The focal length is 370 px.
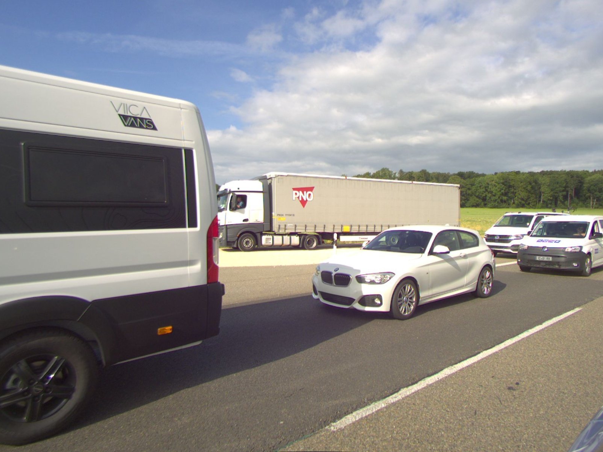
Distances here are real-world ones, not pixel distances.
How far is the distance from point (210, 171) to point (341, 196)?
18.6m

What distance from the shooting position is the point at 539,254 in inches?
424

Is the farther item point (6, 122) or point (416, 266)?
point (416, 266)

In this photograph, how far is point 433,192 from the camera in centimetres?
2442

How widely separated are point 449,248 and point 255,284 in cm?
442

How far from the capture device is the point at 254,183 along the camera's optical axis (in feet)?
64.4

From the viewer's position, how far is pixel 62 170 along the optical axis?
426 centimetres

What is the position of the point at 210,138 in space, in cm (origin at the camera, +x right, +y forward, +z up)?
(-82, 339, 76)

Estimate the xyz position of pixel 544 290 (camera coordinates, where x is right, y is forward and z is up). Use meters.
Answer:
(5.31, 8.00, -1.35)

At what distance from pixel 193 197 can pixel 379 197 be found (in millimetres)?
20318

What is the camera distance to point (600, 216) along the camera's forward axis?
1149 centimetres

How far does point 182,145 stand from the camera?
3244 mm

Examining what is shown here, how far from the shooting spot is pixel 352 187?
72.0ft

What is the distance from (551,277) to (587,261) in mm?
1126

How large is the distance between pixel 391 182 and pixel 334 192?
13.2 ft

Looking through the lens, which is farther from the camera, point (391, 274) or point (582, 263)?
point (582, 263)

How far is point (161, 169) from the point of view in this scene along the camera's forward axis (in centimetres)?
310

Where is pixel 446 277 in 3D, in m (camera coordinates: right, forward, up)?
(2.49, 6.38, -0.86)

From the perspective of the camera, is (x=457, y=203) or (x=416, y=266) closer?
(x=416, y=266)

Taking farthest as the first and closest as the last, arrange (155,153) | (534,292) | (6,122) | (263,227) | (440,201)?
(440,201) → (263,227) → (534,292) → (155,153) → (6,122)

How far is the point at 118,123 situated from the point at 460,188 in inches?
1009

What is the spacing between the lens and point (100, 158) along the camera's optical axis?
9.39 ft

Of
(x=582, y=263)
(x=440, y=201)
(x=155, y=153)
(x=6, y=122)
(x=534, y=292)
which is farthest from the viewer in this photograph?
(x=440, y=201)
